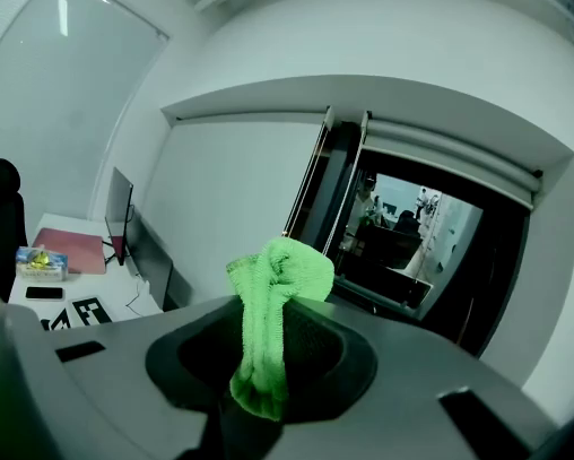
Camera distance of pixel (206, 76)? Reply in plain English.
0.692 m from the camera.

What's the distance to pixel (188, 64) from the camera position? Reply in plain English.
About 0.912 m.

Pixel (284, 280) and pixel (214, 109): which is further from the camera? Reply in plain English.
Pixel (214, 109) lies farther out.

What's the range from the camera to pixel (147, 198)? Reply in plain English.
1.087 m or so.

